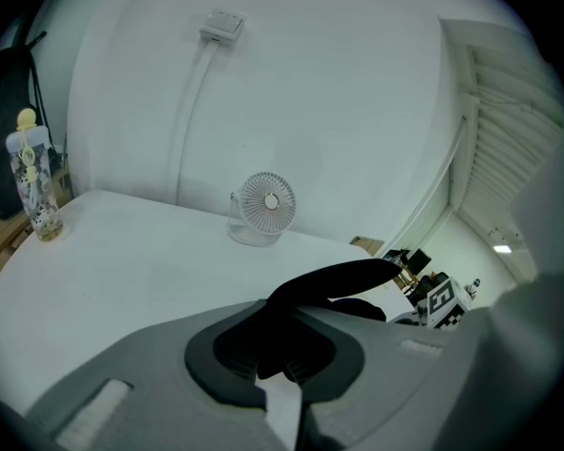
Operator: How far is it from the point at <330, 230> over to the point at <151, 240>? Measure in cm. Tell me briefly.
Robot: Close to 77.4 cm.
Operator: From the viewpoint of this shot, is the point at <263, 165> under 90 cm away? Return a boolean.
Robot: true
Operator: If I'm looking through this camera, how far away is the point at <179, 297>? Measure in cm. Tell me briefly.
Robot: Roughly 18.2 cm.
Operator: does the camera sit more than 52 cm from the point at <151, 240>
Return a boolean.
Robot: false
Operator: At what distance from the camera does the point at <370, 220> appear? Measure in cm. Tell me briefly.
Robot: Close to 93.1 cm.
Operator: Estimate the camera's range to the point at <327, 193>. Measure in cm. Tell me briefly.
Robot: 61.7 cm from the camera.
